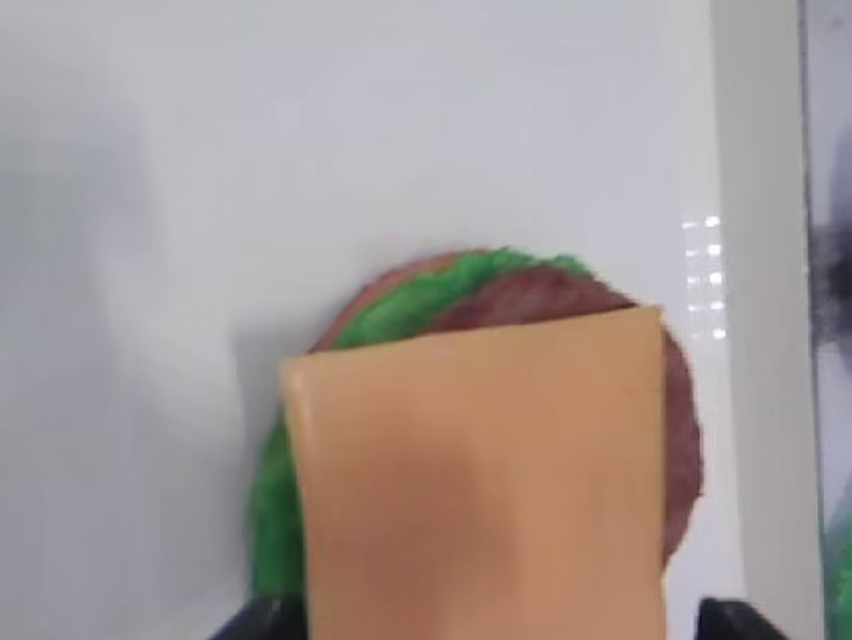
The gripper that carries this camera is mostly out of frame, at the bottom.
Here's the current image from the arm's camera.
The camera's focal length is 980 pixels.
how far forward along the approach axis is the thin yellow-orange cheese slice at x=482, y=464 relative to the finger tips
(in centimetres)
7.4
